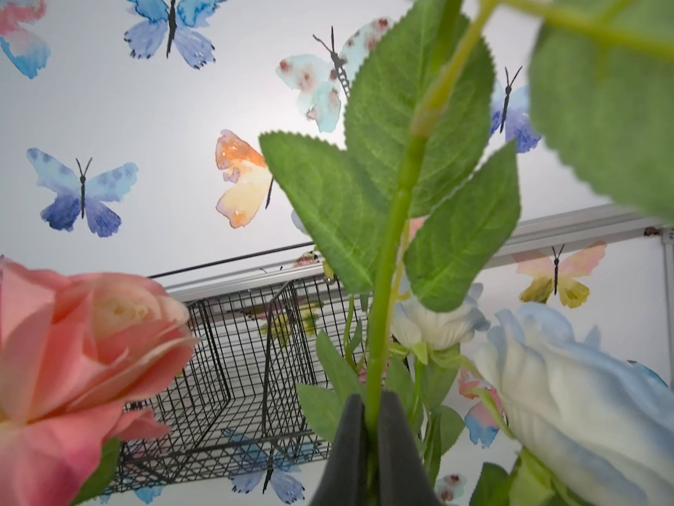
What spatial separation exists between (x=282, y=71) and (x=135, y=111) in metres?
0.192

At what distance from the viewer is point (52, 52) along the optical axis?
38.2 centimetres

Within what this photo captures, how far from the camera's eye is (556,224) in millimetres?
311

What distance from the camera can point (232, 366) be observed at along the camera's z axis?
1.322ft

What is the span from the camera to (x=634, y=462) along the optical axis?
7.7 centimetres

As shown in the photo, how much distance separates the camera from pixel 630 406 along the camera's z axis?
0.267 feet

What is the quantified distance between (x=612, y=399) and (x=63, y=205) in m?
0.559

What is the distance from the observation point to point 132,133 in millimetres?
386

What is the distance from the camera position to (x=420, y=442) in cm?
19.0

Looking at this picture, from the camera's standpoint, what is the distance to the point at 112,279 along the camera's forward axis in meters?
0.143

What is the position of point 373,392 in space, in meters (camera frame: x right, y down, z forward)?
(0.011, 0.038, 0.082)

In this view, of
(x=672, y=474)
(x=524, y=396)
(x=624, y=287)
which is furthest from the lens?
(x=624, y=287)

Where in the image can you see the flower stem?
(389, 246)

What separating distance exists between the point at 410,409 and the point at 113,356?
0.165 meters

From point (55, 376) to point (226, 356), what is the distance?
309mm

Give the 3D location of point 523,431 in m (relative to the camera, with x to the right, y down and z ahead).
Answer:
(0.074, 0.066, 0.105)

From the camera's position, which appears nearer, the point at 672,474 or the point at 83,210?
the point at 672,474

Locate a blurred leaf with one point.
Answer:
[657, 122]

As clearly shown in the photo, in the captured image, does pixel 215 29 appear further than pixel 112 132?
No
